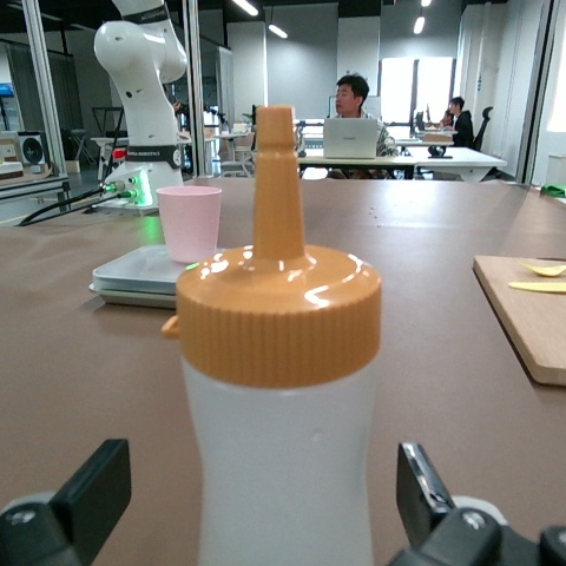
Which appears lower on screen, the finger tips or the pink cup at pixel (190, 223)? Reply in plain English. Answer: In the frame, the finger tips appear lower than the pink cup at pixel (190, 223).
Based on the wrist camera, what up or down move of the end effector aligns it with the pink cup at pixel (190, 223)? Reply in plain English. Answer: From the hand camera's perspective, the pink cup at pixel (190, 223) is offset from the gripper centerline by 8.8 cm up.
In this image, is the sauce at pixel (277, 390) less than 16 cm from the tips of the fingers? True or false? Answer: true
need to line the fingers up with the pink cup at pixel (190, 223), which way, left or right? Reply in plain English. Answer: For alignment with the pink cup at pixel (190, 223), the direction of travel is left.
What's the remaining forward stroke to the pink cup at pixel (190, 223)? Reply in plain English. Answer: The approach depth from the fingertips to the pink cup at pixel (190, 223) is about 36.9 cm.
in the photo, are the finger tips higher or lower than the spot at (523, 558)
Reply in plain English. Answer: In the photo, the finger tips appear higher than the spot at (523, 558).
